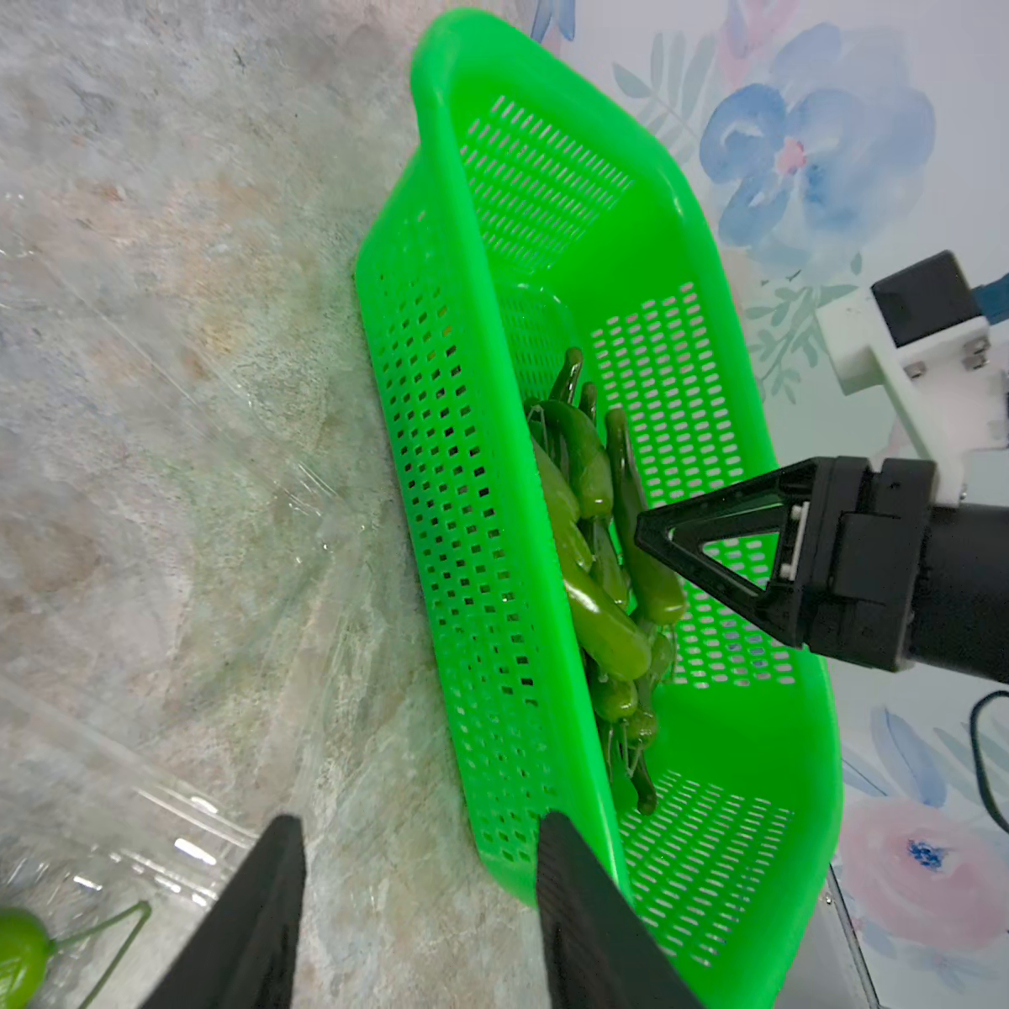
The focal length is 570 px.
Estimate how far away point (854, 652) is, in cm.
18.9
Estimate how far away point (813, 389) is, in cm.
45.4
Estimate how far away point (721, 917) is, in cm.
24.6
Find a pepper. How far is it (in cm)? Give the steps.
Location: (589, 474)
Opposite edges: (564, 402), (605, 515)
Size in pixels = √((605 - 564)² + (515 - 402)²) = 120 px
Actual size ≈ 6.0 cm
Distance from the camera = focal length × actual size / size in pixels = 570 × 6.0 / 120 = 28.5 cm
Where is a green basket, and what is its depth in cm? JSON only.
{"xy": [538, 243], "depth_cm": 35.0}
